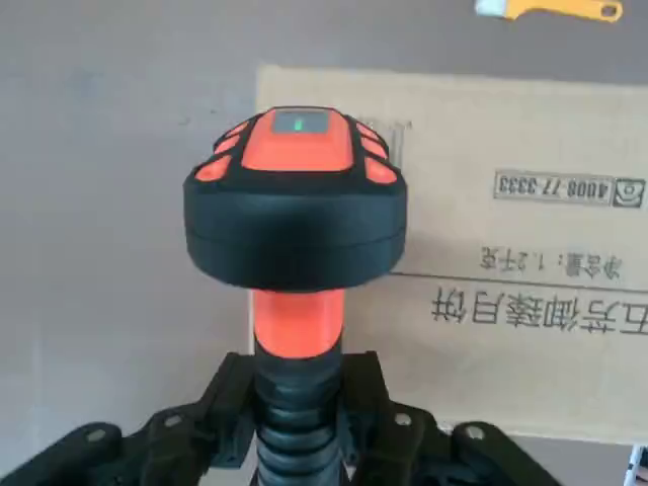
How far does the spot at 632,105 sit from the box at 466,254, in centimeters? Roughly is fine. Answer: 11
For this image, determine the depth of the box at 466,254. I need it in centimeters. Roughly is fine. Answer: 21
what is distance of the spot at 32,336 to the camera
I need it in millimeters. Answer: 494
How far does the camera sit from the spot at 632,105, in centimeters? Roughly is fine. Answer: 19
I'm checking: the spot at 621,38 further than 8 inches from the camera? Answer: Yes
